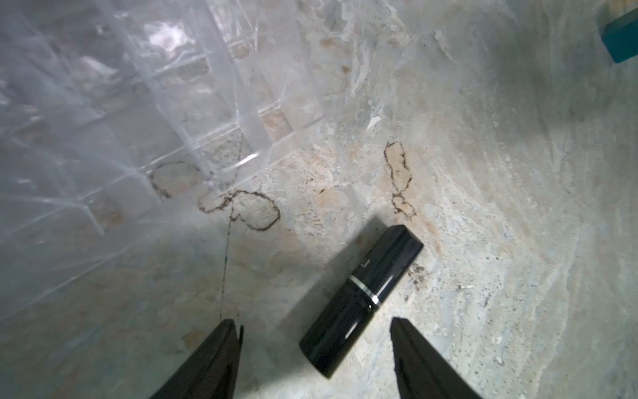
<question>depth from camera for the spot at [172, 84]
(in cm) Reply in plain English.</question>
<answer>The spot at [172, 84] lies at roughly 10.5 centimeters from the camera.</answer>
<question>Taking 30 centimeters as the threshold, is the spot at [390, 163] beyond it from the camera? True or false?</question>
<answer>False.</answer>
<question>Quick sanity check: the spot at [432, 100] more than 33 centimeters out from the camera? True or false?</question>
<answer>False.</answer>
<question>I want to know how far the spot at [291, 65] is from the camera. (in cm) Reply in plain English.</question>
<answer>From the viewpoint of this photo, the spot at [291, 65] is 12.2 centimeters away.</answer>
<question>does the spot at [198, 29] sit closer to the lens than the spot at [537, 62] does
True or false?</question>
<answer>True.</answer>
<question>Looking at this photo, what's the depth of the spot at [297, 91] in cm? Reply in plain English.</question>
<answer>The camera depth at the spot at [297, 91] is 12.2 centimeters.</answer>
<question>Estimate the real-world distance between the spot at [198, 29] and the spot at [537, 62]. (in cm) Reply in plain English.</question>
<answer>The estimated distance from the spot at [537, 62] to the spot at [198, 29] is 24.7 centimeters.</answer>
